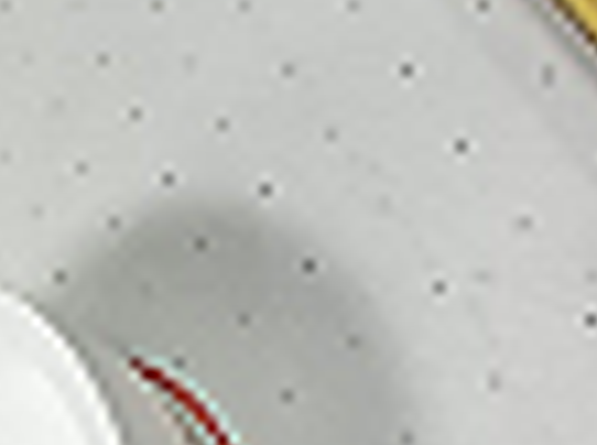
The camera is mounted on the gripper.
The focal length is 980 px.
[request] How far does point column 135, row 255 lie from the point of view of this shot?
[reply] 29.1 cm
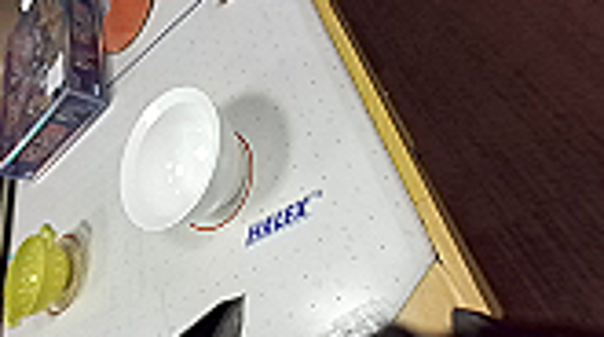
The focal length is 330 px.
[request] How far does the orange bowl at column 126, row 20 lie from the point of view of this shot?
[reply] 58.0 cm
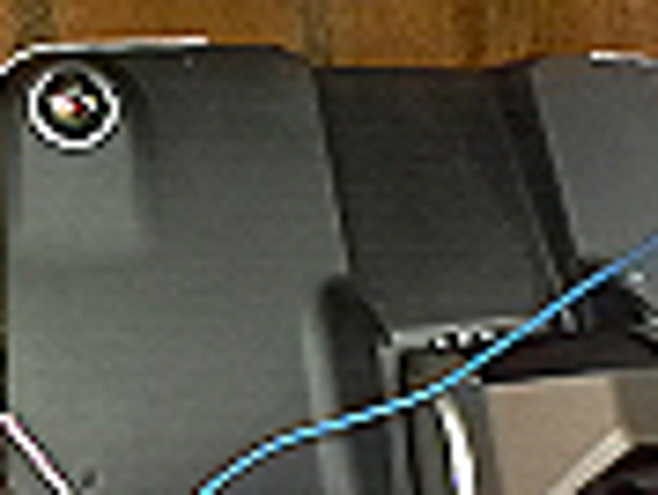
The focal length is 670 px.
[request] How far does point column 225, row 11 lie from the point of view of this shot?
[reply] 79.5 cm
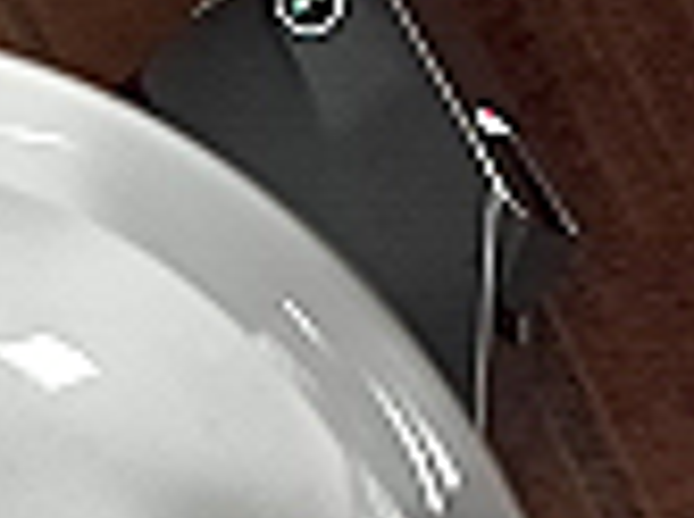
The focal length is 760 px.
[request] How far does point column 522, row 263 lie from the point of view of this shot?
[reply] 56.3 cm
